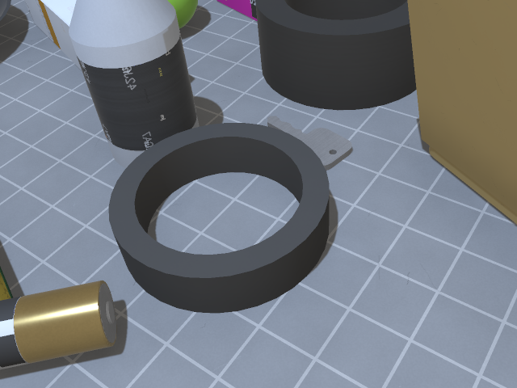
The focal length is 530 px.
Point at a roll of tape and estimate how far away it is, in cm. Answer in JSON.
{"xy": [230, 271], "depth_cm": 20.7}
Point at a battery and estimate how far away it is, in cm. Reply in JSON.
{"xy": [56, 323], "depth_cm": 19.7}
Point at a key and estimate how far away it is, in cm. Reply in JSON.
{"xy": [318, 141], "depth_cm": 29.1}
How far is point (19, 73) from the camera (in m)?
0.382
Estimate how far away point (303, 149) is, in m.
0.255
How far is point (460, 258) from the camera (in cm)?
23.1
